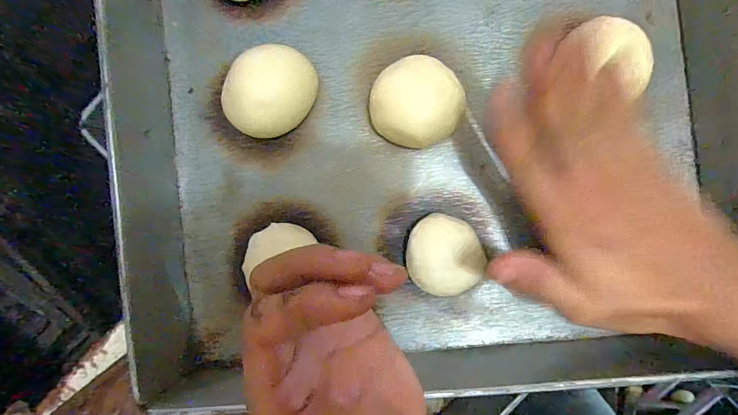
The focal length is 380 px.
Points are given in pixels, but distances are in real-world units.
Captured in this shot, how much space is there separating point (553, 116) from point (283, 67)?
0.18m

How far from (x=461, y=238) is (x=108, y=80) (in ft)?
0.84

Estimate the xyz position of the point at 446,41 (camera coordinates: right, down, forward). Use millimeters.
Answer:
(60, -128, 292)

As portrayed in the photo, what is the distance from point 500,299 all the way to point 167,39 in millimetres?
332

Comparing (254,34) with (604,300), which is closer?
(604,300)

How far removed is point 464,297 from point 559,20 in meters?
0.22

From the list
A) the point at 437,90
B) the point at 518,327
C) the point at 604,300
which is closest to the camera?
the point at 604,300

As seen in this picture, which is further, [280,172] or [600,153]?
[280,172]

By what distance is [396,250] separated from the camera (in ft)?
0.94

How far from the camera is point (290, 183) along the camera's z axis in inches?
11.61

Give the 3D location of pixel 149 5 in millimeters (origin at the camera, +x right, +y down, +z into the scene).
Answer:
(-167, -153, 287)

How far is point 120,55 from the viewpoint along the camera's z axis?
254 millimetres

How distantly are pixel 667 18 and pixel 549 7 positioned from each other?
0.08 metres

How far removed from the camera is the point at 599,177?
0.23 m

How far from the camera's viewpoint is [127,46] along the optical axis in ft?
0.86

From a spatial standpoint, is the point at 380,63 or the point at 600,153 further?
the point at 380,63

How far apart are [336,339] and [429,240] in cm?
11.4

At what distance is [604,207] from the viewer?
22.2cm

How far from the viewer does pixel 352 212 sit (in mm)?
291

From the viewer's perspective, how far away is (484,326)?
0.928 ft

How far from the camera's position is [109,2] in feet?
0.82

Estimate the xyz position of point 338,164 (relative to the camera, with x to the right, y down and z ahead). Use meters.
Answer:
(-0.024, -0.033, 0.294)

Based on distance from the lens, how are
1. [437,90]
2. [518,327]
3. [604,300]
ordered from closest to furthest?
[604,300]
[437,90]
[518,327]
